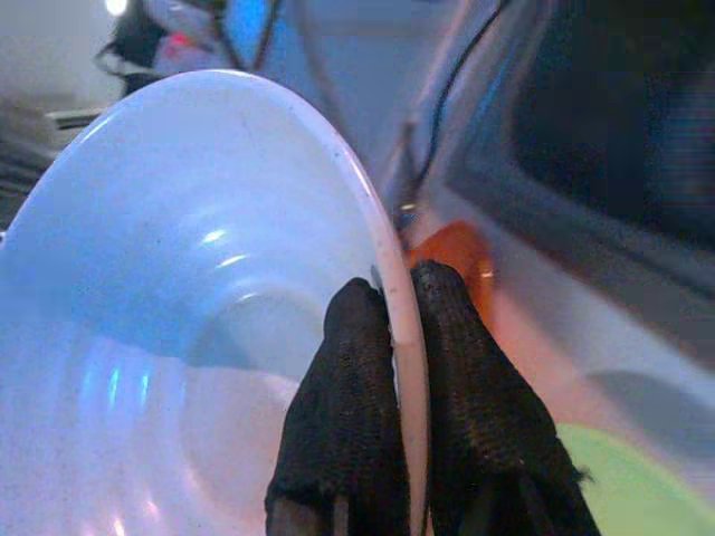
Input: In the actual world, the surface at (263,273) is how far from the surface at (272,363), in centimetres?
Output: around 2.8 cm
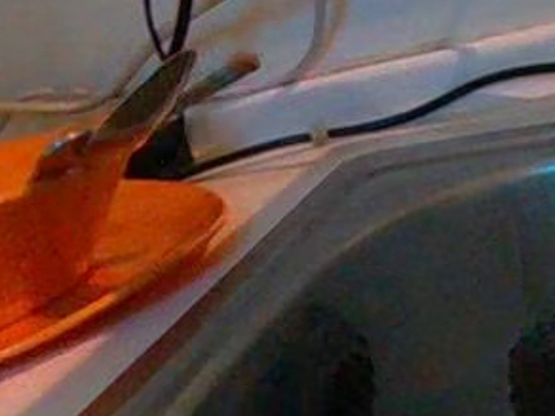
Input: In the actual world, the surface at (31,373) is how far from the surface at (67,118), in centimetres?
Output: around 28.6 cm
